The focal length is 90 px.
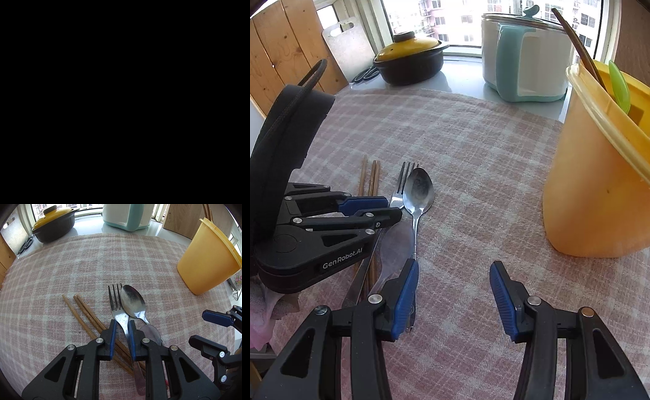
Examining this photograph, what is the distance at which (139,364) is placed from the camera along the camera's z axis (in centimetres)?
10.6

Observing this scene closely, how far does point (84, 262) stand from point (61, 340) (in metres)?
0.146

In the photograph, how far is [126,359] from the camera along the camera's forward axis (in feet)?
0.358

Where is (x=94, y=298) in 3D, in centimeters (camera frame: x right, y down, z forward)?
(-4.0, -0.1, 13.9)

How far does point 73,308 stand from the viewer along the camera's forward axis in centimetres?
12.8

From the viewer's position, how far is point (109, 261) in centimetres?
16.9

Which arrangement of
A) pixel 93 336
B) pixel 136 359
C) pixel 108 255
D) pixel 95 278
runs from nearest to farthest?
pixel 136 359 < pixel 93 336 < pixel 95 278 < pixel 108 255

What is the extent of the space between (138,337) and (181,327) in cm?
10.1

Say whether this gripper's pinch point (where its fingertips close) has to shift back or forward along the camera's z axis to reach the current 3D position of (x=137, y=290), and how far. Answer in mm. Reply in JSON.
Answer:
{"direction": "forward", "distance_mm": 20}

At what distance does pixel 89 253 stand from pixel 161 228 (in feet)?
1.055

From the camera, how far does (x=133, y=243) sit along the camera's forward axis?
0.200m

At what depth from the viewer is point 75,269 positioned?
156mm

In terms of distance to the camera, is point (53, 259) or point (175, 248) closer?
point (53, 259)

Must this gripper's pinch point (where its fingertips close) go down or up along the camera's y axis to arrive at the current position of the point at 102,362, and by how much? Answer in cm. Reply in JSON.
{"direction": "down", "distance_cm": 5.3}

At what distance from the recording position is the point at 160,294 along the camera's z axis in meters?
0.153

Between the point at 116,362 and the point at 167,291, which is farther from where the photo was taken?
the point at 167,291

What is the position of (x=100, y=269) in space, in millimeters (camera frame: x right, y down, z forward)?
(-37, -54, 159)

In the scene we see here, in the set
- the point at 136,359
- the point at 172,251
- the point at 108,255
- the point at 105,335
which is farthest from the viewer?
the point at 172,251

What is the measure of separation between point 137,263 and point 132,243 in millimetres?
73

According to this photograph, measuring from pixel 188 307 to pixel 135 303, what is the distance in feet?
0.375

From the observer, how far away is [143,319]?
13.2cm

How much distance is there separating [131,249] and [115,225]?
0.405 feet

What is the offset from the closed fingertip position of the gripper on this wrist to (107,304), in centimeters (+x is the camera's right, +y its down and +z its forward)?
(-2.0, -2.7, 0.7)

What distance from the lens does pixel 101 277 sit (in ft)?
0.504

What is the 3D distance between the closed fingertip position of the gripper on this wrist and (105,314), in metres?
0.026

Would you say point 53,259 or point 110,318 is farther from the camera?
point 53,259

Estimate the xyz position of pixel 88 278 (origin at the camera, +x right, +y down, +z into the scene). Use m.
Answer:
(-0.056, -0.035, 0.150)
